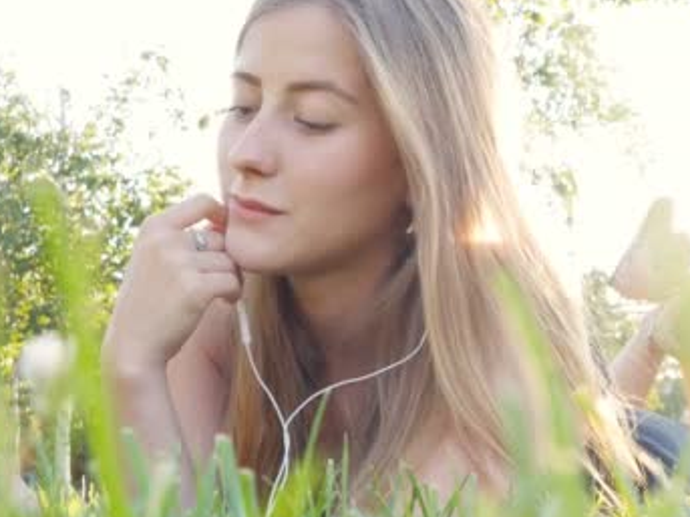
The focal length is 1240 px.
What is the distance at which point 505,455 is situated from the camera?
2535 mm

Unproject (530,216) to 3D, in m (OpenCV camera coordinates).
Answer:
(0.51, -0.12, 3.43)

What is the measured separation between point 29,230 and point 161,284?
51.5 feet

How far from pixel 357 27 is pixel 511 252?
701 mm

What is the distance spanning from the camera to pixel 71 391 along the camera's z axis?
0.33 m

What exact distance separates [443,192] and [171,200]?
16250 mm

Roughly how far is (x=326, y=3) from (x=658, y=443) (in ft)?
5.24

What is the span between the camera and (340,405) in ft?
10.6

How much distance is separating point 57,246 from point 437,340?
8.34 ft

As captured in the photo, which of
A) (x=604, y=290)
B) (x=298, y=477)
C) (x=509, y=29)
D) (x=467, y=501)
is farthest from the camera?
(x=604, y=290)

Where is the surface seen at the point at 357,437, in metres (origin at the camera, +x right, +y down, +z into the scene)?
(0.03, 0.44, 3.05)

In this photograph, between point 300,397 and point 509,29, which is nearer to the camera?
point 300,397

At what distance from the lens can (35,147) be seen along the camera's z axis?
19.9 m

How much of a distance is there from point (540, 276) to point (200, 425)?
3.28 ft

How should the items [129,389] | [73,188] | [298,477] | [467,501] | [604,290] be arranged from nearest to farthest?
[298,477]
[467,501]
[129,389]
[604,290]
[73,188]

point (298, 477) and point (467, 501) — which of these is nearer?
point (298, 477)

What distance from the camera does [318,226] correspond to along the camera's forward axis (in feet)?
10.0

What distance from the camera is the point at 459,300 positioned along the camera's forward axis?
9.64 feet

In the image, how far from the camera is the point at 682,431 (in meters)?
3.75

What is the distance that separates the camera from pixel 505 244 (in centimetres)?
323

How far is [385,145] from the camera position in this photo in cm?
319

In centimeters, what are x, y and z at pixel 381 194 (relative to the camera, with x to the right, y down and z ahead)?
(9, -17, 321)

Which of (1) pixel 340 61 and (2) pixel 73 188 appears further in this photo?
(2) pixel 73 188
